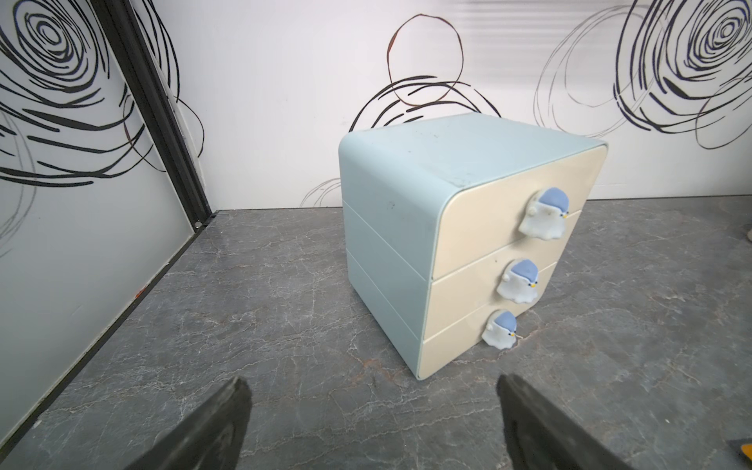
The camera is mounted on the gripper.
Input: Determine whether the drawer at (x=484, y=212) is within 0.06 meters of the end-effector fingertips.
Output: no
